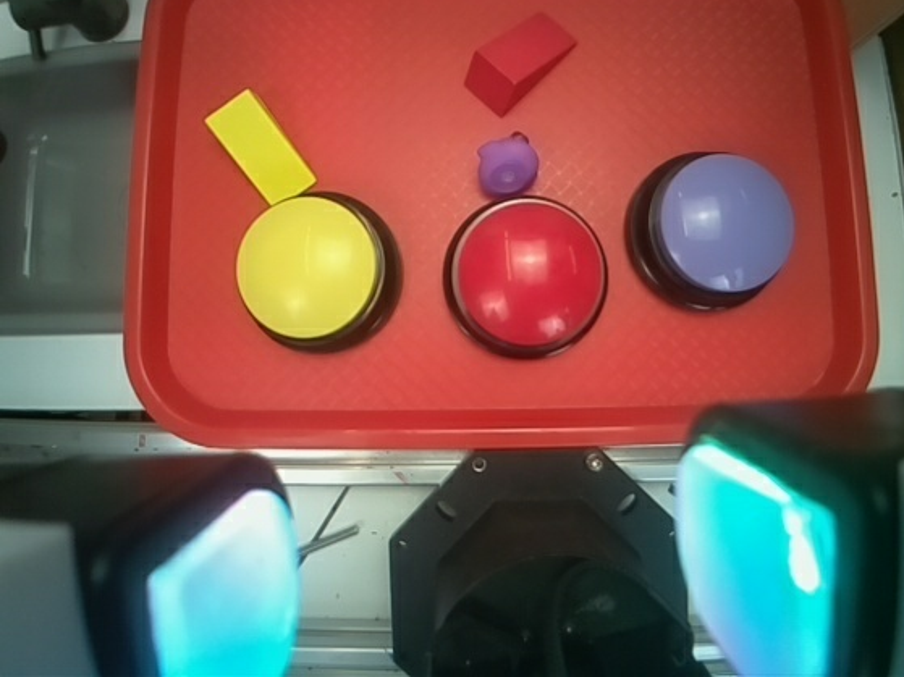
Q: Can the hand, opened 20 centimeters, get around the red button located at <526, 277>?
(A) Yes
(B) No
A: (A)
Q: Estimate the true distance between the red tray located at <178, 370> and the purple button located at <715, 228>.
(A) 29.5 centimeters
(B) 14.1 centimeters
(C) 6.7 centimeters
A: (A)
